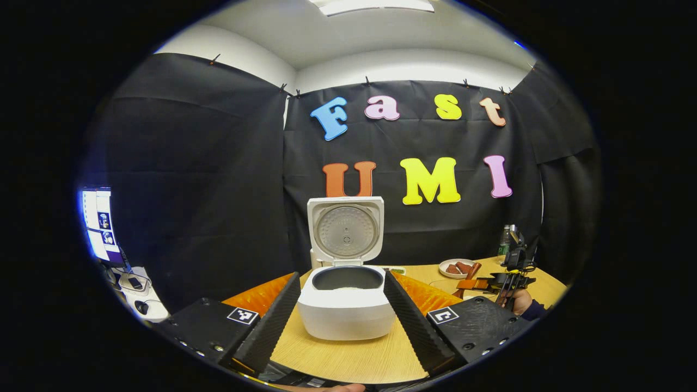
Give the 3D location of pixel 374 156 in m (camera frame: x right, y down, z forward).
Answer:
(0.152, -0.270, 0.953)

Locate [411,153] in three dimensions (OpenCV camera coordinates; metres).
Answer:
(0.360, -0.289, 0.905)

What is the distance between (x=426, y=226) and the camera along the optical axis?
2.813 ft

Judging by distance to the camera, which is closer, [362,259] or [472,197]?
[362,259]

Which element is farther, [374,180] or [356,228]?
[374,180]

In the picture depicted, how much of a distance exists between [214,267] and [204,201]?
13.90 inches

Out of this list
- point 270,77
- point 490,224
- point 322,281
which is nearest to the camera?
point 322,281

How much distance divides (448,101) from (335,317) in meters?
1.29

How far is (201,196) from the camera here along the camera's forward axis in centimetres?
58.0

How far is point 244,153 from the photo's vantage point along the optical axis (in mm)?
786

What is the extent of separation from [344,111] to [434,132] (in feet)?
1.91

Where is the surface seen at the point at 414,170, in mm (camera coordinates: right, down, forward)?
(369, -173, 896)

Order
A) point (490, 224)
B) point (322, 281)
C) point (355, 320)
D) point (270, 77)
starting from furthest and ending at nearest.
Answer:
point (270, 77), point (490, 224), point (322, 281), point (355, 320)

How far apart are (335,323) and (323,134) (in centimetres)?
107.3

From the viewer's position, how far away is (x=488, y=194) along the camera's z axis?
0.74 meters

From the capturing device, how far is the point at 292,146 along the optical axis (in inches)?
40.99

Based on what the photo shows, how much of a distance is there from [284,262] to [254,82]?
4.389ft

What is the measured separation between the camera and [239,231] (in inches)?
29.27

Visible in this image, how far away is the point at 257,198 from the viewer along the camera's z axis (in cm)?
85.3

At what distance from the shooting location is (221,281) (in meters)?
0.59

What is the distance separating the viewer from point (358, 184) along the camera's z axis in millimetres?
959

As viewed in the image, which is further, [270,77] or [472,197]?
[270,77]

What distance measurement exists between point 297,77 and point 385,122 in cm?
106.8
